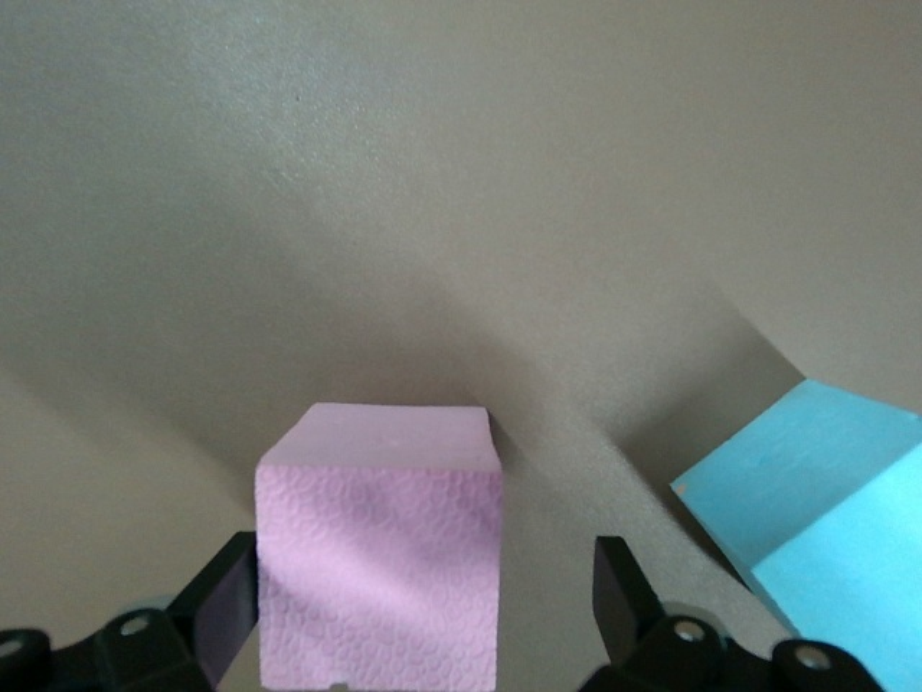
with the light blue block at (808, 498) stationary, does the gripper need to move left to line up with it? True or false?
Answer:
False.
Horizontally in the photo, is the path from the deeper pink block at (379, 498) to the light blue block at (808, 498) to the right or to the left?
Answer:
Right.
